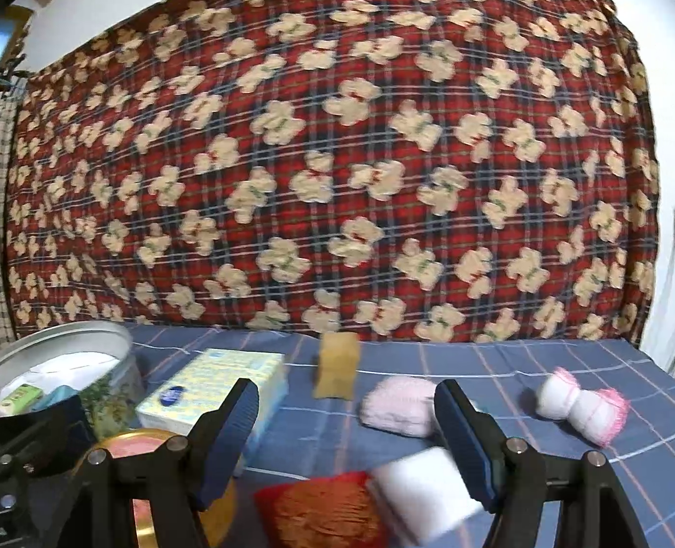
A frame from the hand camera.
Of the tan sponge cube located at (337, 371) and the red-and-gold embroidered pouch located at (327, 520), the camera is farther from the tan sponge cube.
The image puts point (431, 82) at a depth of 0.37 m.
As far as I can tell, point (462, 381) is 0.34 m from the camera.
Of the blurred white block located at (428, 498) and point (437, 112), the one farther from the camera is point (437, 112).
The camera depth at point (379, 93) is 0.38 m.
